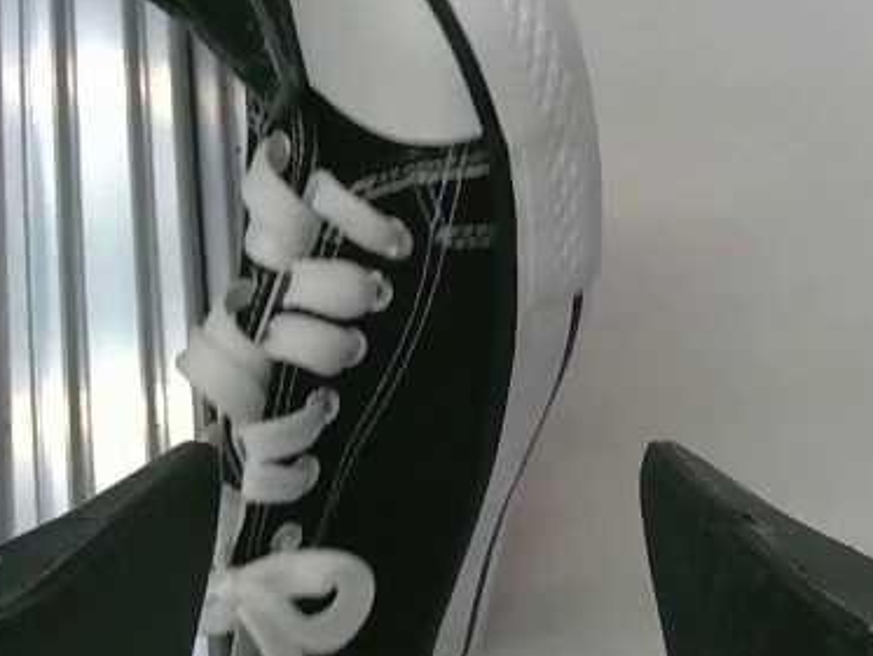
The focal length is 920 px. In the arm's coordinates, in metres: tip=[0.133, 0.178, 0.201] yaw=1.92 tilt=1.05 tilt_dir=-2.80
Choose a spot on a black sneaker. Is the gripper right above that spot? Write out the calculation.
Black sneaker: at (382, 359)
Where the gripper would land: (429, 474)
Error right in the picture ≈ -0.010 m
Error up in the picture ≈ 0.024 m
Picture right, in the arm's axes = (cos(yaw), sin(yaw)) = (cos(1.92), sin(1.92)) = (-0.342, 0.940)
Picture up, in the arm's axes = (-sin(yaw), cos(yaw)) = (-0.940, -0.342)
Move = error right * picture right + error up * picture up = -0.010 * (-0.342, 0.940) + 0.024 * (-0.940, -0.342) = (-0.019, -0.018) m
New position = tip + move = (0.133, 0.178) + (-0.019, -0.018) = (0.114, 0.160) m
Distance to move = sqrt((-0.019)^2 + (-0.018)^2) = 0.026 m
Lined up (within 0.02 m)? 0.026 >= 0.02, so no
